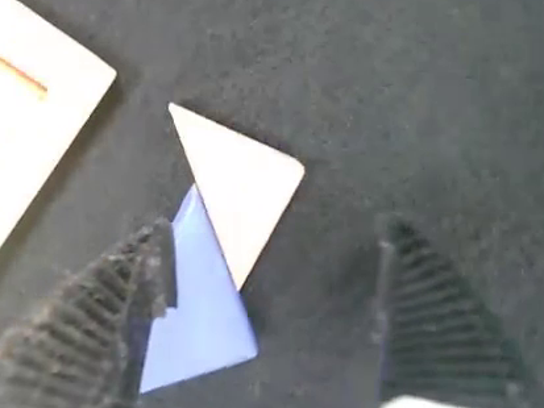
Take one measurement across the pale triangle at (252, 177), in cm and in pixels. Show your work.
True size ≈ 2.4 cm
Edge pixels: (202, 197), (296, 161)
Size in the image = √((296 - 202)² + (197 - 161)²) = 101 px
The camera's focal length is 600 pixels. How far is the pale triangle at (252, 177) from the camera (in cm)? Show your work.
Depth = focal length · true size / size in the image = 600 · 2.4 / 101 = 14.3 cm
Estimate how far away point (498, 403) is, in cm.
8.0
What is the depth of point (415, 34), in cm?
14.1
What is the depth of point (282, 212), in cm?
15.2
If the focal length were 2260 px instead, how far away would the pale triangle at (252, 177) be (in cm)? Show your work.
Depth = focal length · true size / size in the image = 2260 · 2.4 / 101 = 53.7 cm
